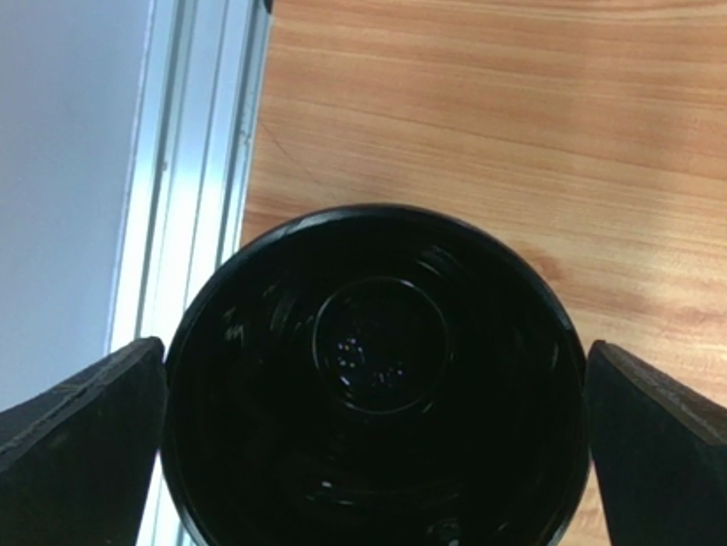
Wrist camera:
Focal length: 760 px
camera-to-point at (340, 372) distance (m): 0.203
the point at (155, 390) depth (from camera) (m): 0.142
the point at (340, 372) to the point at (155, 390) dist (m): 0.069
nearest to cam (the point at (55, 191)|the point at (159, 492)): point at (55, 191)
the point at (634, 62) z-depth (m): 0.267
